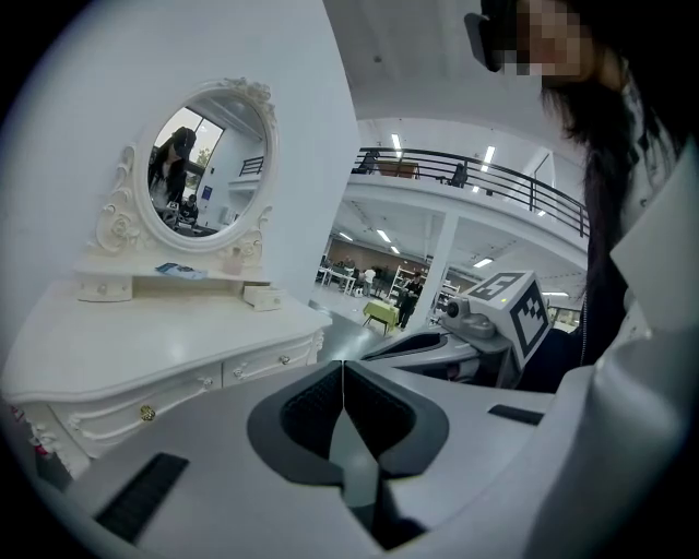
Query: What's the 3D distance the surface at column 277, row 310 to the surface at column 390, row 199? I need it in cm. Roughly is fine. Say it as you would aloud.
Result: Three hundred two centimetres
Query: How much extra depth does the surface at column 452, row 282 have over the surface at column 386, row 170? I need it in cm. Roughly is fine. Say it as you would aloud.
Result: One hundred sixty-one centimetres
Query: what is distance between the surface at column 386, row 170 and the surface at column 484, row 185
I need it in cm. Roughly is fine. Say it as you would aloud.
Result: Two hundred one centimetres
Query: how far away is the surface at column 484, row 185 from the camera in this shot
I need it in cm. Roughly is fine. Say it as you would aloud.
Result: Two hundred forty-one centimetres
